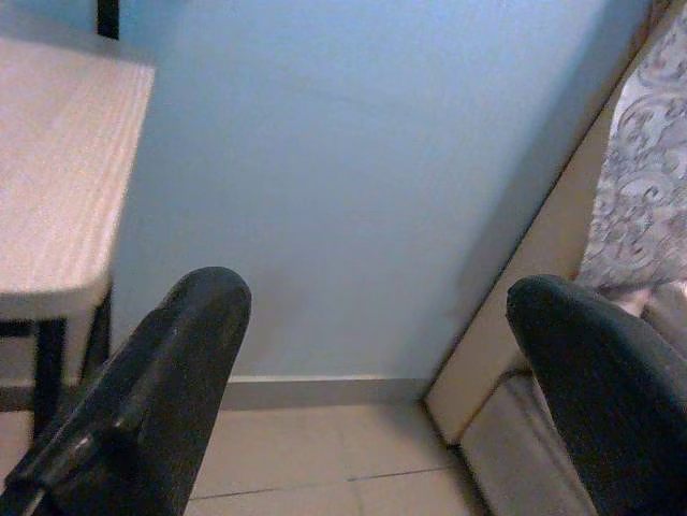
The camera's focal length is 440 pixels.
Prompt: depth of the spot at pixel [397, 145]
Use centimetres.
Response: 64.6 centimetres.

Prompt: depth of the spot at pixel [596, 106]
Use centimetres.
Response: 69.6 centimetres.

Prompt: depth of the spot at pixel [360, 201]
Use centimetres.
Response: 68.9 centimetres.

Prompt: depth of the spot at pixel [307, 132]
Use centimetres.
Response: 59.1 centimetres.

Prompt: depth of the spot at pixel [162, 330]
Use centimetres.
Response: 7.1 centimetres.

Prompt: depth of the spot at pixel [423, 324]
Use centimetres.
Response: 91.3 centimetres.

